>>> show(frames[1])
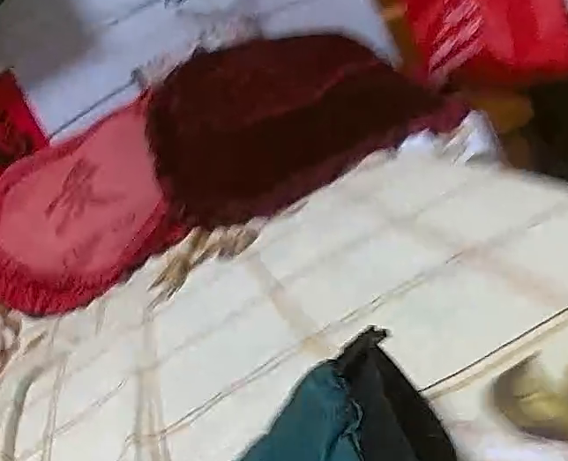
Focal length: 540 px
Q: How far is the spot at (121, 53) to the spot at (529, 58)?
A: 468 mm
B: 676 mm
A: B
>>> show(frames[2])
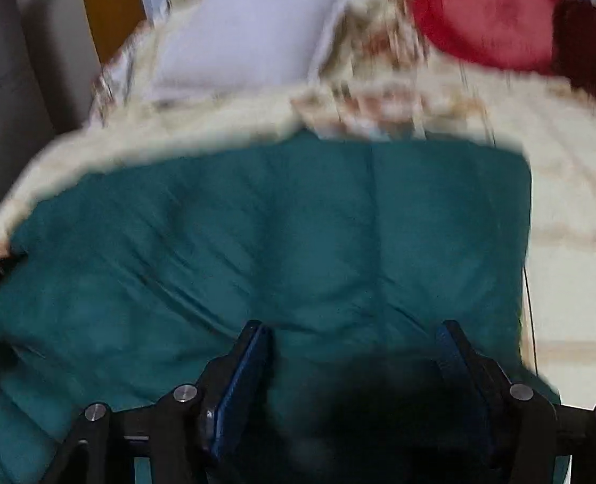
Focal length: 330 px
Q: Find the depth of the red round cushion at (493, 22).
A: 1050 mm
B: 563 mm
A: B
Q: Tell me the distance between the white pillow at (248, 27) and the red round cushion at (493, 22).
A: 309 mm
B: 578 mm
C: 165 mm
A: B
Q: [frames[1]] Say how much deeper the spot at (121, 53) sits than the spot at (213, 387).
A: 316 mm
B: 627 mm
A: B
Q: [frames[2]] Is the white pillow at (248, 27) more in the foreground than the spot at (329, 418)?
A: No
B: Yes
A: A
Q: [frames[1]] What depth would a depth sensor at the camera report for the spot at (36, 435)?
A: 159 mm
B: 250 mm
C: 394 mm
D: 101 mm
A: C
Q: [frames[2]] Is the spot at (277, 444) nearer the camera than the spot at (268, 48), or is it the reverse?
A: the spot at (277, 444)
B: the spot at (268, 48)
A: A
